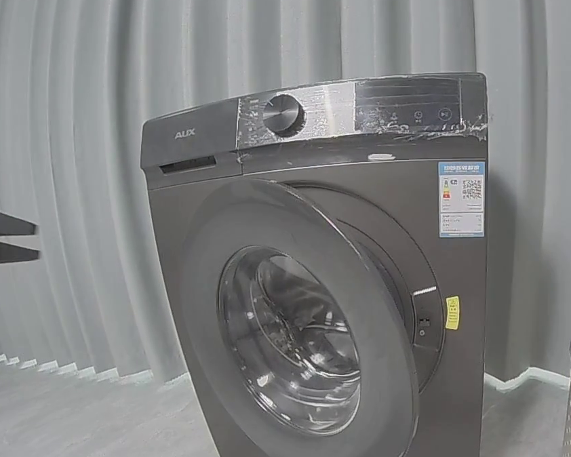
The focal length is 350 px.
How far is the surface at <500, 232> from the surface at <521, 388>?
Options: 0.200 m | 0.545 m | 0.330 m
0.545 m
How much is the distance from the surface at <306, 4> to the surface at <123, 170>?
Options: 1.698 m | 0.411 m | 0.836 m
0.836 m
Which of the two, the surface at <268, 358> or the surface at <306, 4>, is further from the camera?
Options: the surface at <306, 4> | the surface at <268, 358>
the surface at <306, 4>
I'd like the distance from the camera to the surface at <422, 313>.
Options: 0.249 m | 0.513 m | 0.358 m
0.513 m
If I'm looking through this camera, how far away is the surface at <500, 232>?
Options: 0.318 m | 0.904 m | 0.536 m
0.904 m
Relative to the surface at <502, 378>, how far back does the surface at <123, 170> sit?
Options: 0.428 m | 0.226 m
0.428 m
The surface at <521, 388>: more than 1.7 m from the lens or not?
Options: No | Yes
No
